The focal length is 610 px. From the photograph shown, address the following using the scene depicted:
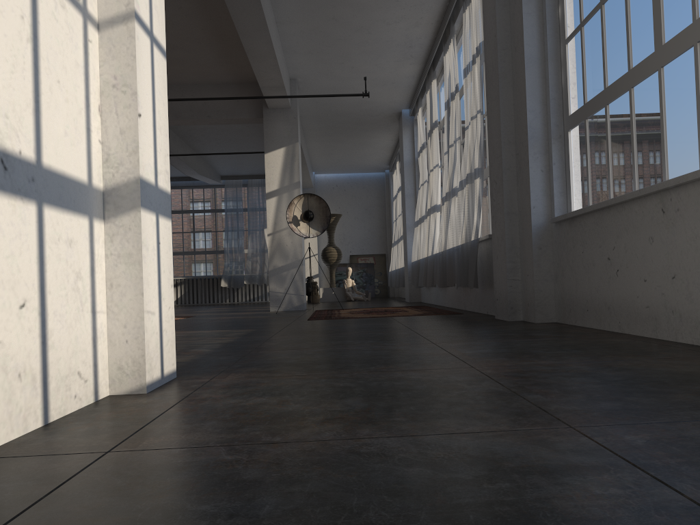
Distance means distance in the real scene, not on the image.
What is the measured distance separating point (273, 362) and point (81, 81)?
5.03 feet

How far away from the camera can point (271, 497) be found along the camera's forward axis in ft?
3.47

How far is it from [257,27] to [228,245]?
12.3 meters

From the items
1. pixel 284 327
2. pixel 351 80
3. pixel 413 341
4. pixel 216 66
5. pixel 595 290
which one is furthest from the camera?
pixel 351 80

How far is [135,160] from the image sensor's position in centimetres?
224

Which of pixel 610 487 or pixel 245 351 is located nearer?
pixel 610 487

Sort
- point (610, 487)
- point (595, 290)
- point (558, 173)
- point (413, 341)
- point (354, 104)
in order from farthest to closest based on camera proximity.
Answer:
1. point (354, 104)
2. point (558, 173)
3. point (595, 290)
4. point (413, 341)
5. point (610, 487)

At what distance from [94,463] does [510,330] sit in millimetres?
3482

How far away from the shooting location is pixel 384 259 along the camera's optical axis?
63.4 feet

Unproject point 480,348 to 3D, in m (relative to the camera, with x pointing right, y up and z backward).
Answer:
(0.57, -0.40, -3.31)

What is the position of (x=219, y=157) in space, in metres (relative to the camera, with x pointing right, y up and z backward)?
(-4.18, 3.17, -16.22)

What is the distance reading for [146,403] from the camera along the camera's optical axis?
6.61 ft

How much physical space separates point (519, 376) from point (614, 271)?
1995 millimetres

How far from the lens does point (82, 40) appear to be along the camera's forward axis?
82.5 inches

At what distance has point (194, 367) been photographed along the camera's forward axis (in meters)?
2.95

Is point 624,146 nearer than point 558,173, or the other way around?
point 624,146

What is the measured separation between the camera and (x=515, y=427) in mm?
1490

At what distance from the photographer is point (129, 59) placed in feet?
7.36

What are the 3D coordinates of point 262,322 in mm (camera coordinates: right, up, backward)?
(-1258, -527, -6746)

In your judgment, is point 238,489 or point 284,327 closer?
point 238,489

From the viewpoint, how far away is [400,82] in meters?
10.8

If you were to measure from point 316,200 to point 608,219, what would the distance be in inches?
255

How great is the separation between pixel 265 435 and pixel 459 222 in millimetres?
6058
